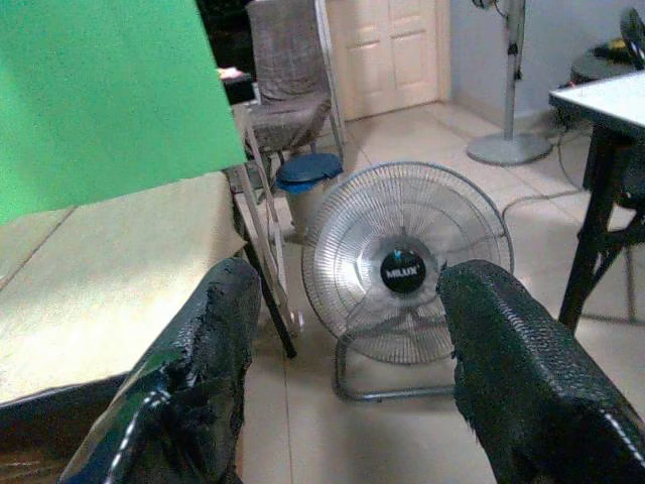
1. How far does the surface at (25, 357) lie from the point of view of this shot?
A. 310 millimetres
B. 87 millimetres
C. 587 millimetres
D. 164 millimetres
A
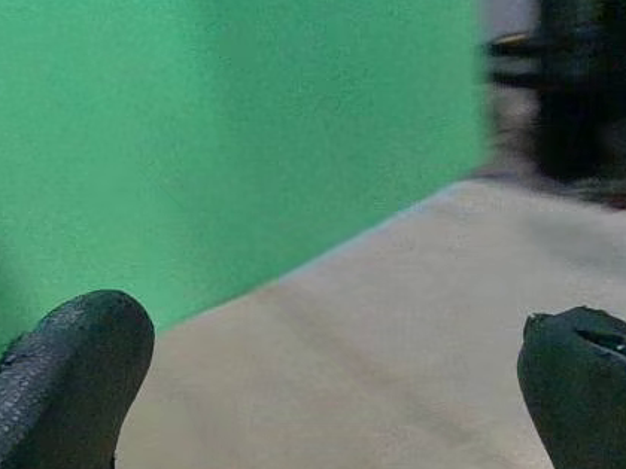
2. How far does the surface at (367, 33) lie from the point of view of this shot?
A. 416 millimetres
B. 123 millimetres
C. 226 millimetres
A
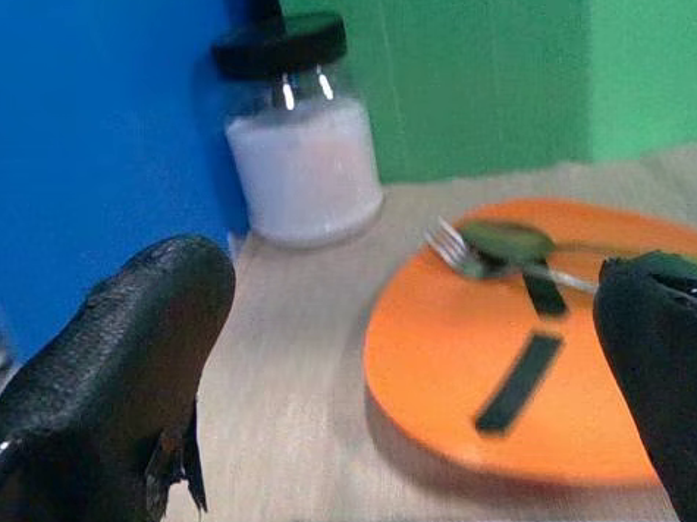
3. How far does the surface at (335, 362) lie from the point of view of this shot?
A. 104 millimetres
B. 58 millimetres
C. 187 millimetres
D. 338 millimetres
D
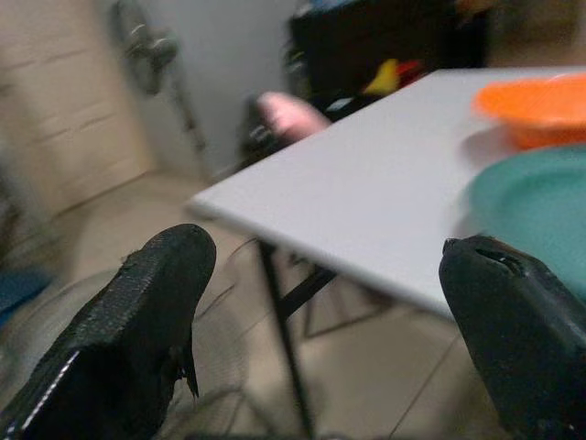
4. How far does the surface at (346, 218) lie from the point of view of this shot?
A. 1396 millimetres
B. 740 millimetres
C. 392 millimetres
C
